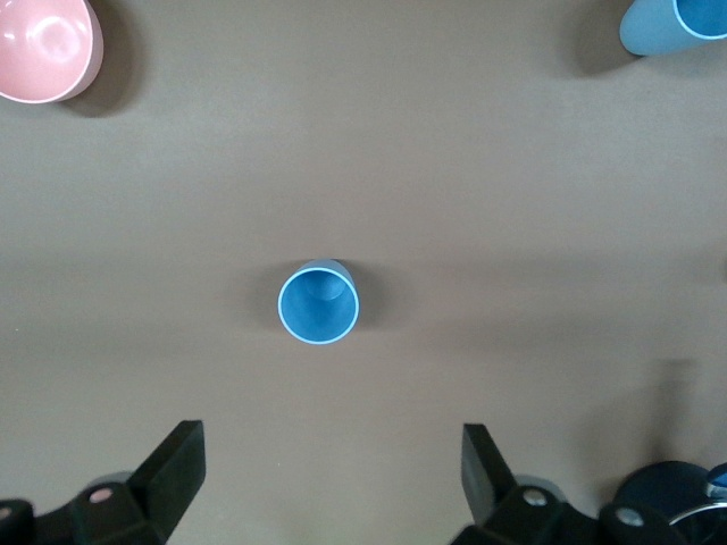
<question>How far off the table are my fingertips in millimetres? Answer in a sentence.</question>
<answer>The tool tip's height over the table is 371 mm.</answer>
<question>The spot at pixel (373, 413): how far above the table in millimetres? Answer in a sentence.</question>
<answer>The spot at pixel (373, 413) is 0 mm above the table.</answer>
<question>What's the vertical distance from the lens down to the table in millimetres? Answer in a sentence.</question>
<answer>The lens's height over the table is 516 mm.</answer>
